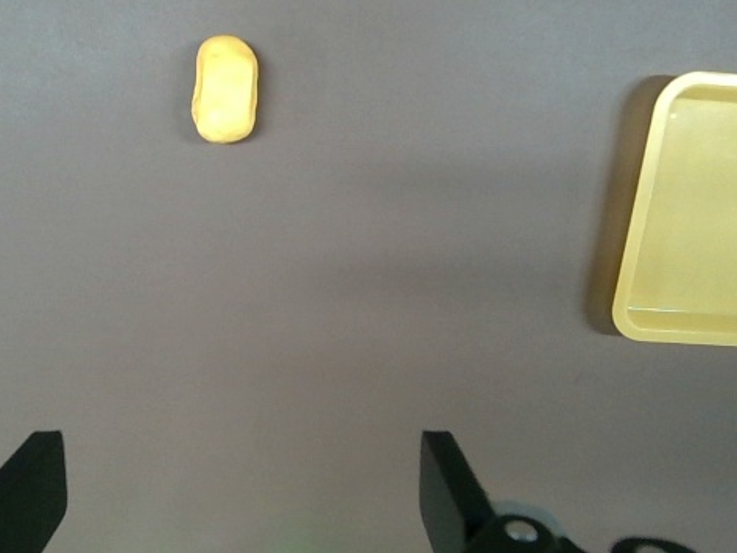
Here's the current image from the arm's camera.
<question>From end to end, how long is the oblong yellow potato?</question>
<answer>~9.0 centimeters</answer>
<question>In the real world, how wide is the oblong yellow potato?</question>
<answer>~5.3 centimeters</answer>
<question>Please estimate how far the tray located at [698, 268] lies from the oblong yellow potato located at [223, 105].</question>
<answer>~50.2 centimeters</answer>
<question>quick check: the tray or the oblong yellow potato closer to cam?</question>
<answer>the oblong yellow potato</answer>
